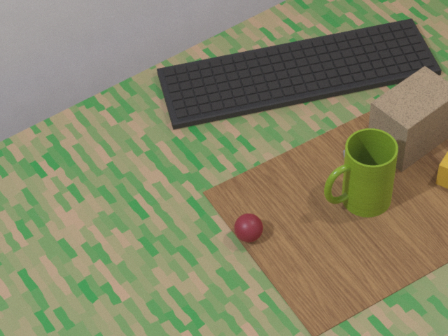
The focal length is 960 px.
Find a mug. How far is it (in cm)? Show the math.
Position in the image: (365, 180)
Endpoints: (349, 211), (387, 133)
Size in the image = sqrt((387 - 349)^2 + (211 - 133)^2) = 87 px
Actual size: about 12.5 cm
Distance = focal length * actual size / size in the image = 960 * 12.5 / 87 = 137.9 cm
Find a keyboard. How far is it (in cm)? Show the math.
Position in the image: (293, 73)
Endpoints: (164, 99), (428, 46)
Size in the image = sqrt((428 - 164)^2 + (99 - 46)^2) = 269 px
Actual size: about 43.4 cm
Distance = focal length * actual size / size in the image = 960 * 43.4 / 269 = 154.9 cm
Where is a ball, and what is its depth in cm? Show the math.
Position in the image: (248, 227)
Endpoints: (234, 227), (262, 227)
Size in the image = 262 - 234 = 28 px
Actual size: about 3.9 cm
Distance = focal length * actual size / size in the image = 960 * 3.9 / 28 = 133.7 cm
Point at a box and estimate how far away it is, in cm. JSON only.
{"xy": [414, 115], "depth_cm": 133.5}
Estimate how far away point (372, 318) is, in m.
1.232
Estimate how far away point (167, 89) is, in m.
1.505
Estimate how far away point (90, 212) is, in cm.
136.9
